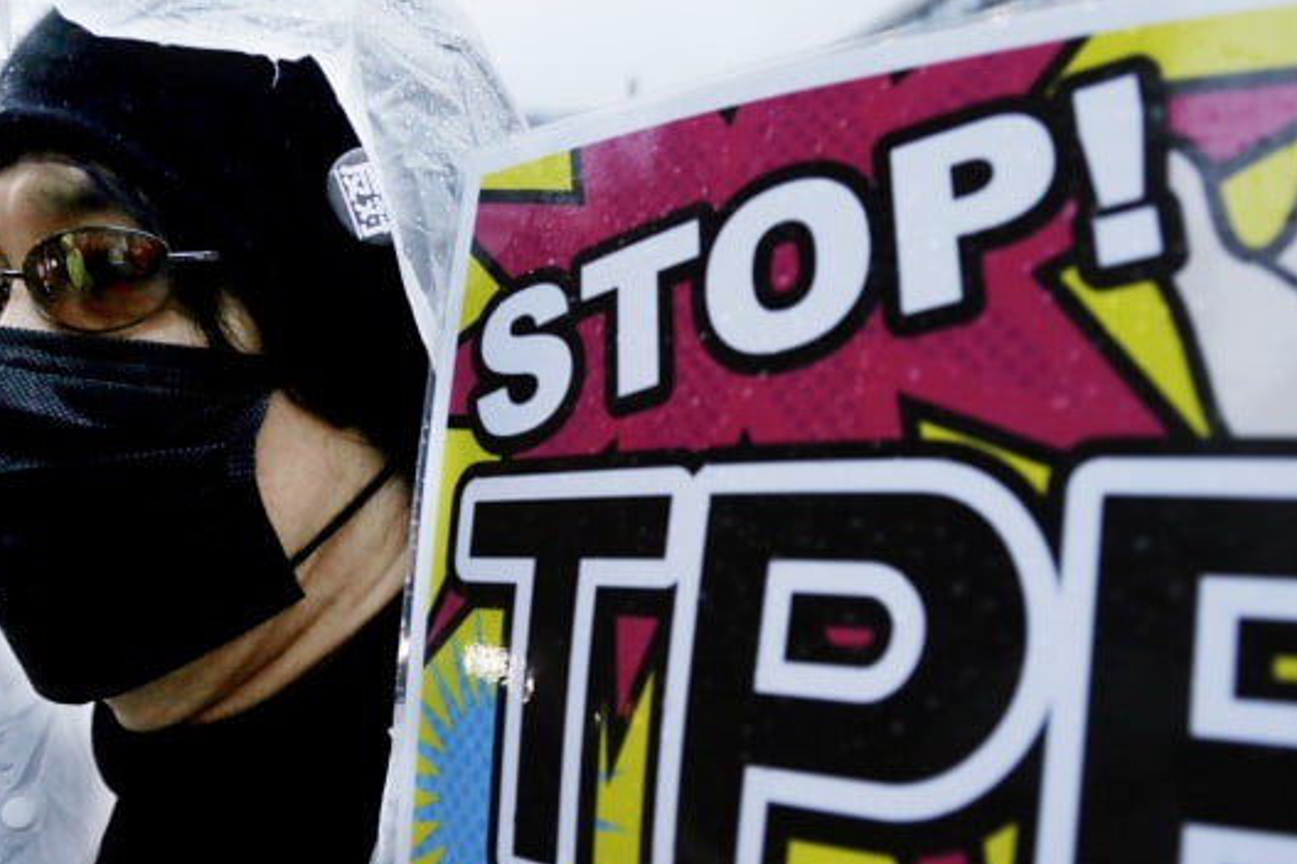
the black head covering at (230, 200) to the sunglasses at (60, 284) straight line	8 cm.
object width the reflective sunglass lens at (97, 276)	6 cm.
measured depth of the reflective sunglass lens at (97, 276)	51 cm.
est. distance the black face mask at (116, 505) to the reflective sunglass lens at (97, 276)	10 cm.
